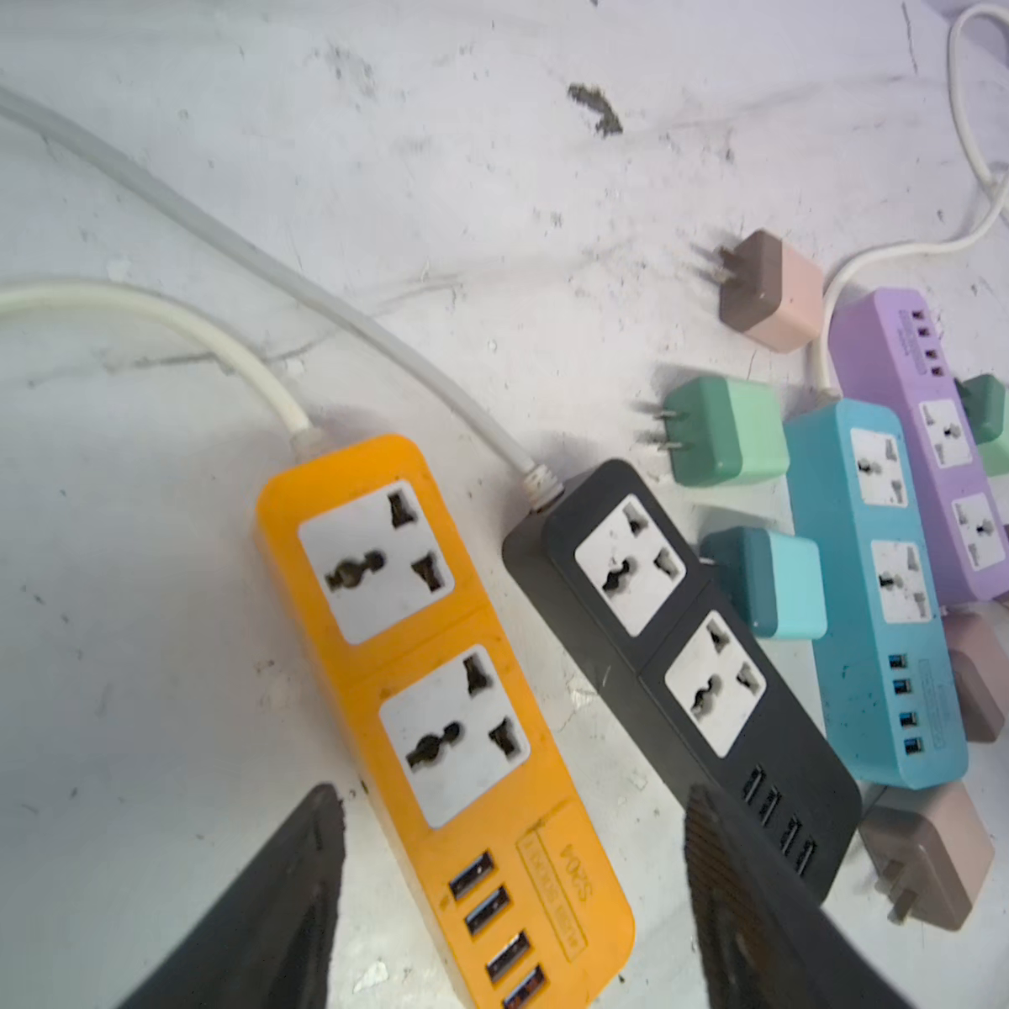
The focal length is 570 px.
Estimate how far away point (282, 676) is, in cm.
16.9
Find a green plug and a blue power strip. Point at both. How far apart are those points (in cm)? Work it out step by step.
Green plug: pixel (725, 414), depth ≈ 23.4 cm
Blue power strip: pixel (893, 723), depth ≈ 23.0 cm
Gap in the image plane ≈ 13.6 cm
Depth gap = 23.4 - 23.0 = 0.4 cm
Distance = √(gap in the image plane² + depth gap²) = √(13.6² + 0.4²) = 13.6 cm
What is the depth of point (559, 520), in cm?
18.5
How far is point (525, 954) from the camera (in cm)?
15.1
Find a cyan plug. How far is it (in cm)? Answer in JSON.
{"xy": [769, 573], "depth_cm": 22.4}
